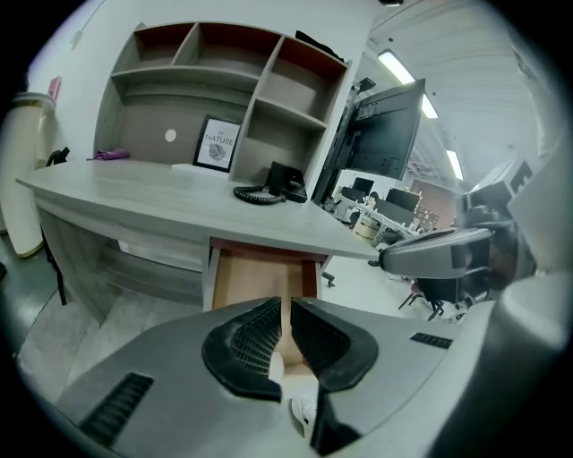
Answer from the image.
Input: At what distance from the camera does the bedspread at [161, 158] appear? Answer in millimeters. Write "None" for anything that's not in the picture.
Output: None
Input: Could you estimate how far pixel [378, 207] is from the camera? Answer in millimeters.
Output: 2079
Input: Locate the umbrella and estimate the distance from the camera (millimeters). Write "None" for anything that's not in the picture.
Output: None
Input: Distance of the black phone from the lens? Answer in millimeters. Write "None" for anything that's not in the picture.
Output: 370
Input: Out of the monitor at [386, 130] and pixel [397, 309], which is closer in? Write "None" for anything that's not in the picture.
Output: monitor at [386, 130]
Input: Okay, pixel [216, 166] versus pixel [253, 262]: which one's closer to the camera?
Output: pixel [253, 262]
